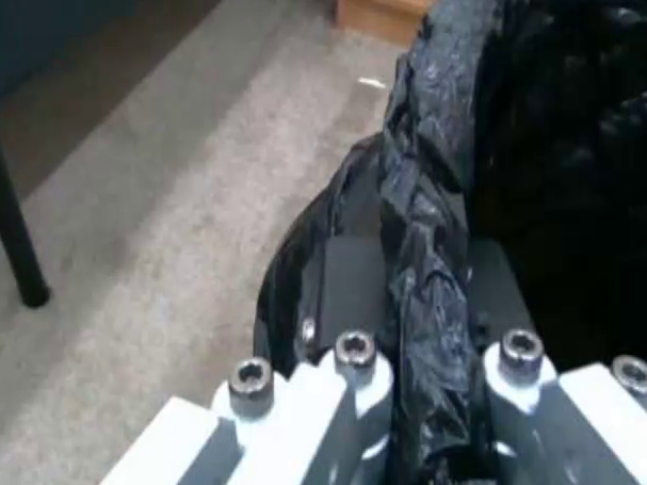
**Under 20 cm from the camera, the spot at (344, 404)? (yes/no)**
yes

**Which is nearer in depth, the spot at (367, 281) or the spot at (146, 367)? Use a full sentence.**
Between the spot at (367, 281) and the spot at (146, 367), the lens is nearest to the spot at (367, 281).

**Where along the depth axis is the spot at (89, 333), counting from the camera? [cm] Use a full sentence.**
The spot at (89, 333) appears at a camera distance of 56.3 cm.

